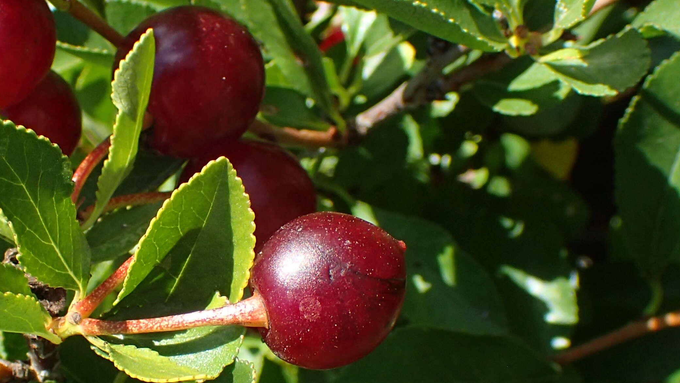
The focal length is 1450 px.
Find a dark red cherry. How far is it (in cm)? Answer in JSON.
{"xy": [329, 288], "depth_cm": 11.4}
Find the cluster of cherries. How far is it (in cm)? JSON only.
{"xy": [200, 129], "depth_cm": 13.2}
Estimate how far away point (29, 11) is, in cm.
13.1
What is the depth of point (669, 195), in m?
0.162
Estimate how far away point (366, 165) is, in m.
0.165
